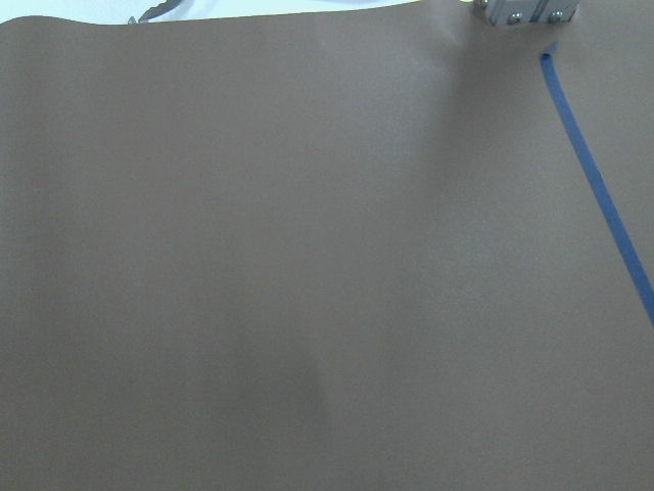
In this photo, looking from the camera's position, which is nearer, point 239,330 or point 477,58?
point 239,330

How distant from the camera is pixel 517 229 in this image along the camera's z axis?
0.289 m

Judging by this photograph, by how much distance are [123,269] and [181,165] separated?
0.073 metres

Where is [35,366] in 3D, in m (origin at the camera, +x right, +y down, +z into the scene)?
(-0.147, 0.060, 0.239)

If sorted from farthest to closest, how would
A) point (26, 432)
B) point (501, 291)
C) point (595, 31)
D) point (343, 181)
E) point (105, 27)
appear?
point (595, 31) > point (105, 27) > point (343, 181) > point (501, 291) > point (26, 432)

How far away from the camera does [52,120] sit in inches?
11.78

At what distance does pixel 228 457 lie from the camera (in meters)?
0.228

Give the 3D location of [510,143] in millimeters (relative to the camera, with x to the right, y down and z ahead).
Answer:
(121, -69, 315)

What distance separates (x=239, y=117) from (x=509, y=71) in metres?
0.195

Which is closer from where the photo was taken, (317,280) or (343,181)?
(317,280)

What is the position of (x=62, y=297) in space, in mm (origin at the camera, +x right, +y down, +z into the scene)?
(-142, 26, 254)

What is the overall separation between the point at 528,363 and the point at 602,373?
0.040 m

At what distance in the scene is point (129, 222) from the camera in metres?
0.274

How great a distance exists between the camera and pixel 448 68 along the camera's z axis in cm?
33.9

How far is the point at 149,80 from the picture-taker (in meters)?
0.318

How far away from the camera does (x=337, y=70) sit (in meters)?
0.332

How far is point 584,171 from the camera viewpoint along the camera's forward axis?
309mm

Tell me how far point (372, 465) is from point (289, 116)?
214 mm

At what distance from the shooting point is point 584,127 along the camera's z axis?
1.065 ft

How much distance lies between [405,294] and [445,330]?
29 millimetres

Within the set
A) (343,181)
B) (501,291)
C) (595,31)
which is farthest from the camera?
(595,31)

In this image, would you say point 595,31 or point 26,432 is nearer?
point 26,432
